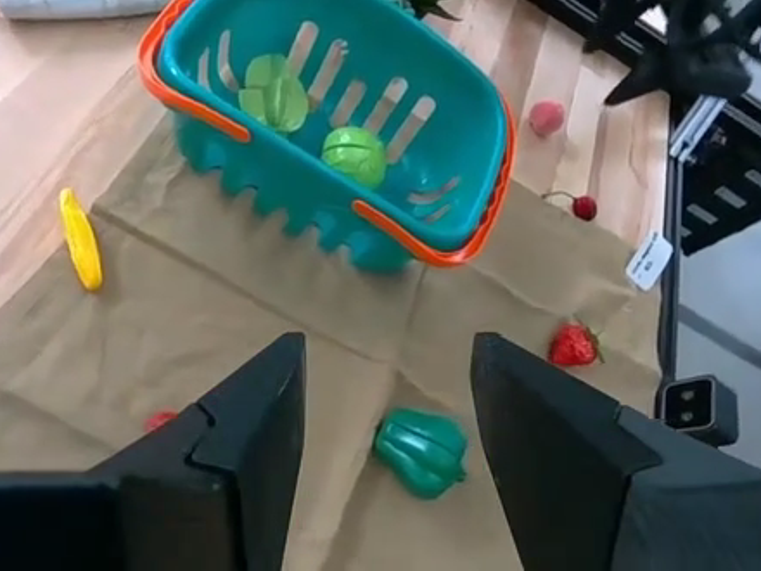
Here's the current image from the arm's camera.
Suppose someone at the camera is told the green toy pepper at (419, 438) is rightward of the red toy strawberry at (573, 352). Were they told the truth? no
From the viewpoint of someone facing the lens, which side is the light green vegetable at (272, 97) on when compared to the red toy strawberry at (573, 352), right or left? right
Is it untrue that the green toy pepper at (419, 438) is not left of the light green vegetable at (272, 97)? no
